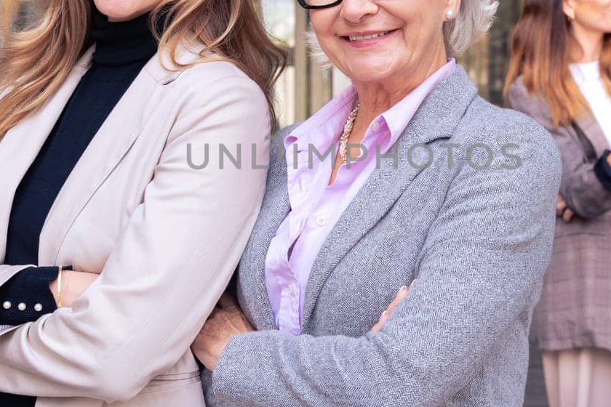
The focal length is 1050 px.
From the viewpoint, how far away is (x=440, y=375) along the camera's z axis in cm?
144

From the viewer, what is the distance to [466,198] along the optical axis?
1.49 metres

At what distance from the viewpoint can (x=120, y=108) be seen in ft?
5.65

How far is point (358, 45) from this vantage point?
1675 millimetres

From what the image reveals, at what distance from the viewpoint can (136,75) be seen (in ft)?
5.90

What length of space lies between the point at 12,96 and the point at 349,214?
2.26ft

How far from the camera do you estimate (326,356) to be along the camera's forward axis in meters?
1.45

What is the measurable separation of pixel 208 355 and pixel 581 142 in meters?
1.69

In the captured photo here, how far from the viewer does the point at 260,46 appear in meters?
1.87

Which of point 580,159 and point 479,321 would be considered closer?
point 479,321

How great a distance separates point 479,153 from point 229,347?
1.52 feet

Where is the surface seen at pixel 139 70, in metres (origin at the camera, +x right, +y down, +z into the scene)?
(-0.29, -0.23, 1.81)

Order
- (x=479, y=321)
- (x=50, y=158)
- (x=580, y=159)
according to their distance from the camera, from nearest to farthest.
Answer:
(x=479, y=321) < (x=50, y=158) < (x=580, y=159)

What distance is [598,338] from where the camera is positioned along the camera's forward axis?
2965mm

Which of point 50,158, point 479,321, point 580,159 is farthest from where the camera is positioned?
point 580,159

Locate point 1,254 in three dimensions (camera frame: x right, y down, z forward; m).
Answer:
(-0.49, 0.08, 1.74)

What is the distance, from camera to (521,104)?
3.10 metres

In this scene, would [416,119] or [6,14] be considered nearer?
[416,119]

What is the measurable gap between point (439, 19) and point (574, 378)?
1721 mm

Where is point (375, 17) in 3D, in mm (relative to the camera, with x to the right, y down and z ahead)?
(111, -296, 1646)

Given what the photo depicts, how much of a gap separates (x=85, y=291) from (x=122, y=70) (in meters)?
0.46

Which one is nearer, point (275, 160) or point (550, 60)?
point (275, 160)

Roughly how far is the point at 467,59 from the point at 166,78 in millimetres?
2339
